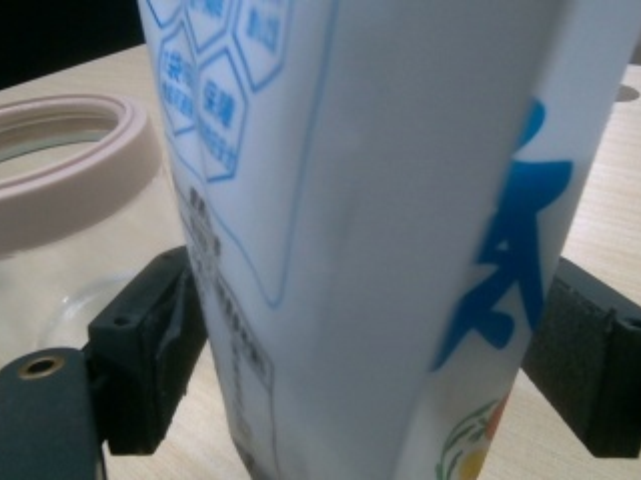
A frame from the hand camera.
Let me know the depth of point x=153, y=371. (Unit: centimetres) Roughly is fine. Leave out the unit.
8
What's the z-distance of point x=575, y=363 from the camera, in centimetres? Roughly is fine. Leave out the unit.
9
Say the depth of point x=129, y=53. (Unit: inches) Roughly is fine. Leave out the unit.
22
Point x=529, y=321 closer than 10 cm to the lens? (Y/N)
Y
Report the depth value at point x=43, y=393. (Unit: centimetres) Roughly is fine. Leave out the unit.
7
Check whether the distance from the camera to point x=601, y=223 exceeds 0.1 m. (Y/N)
Y
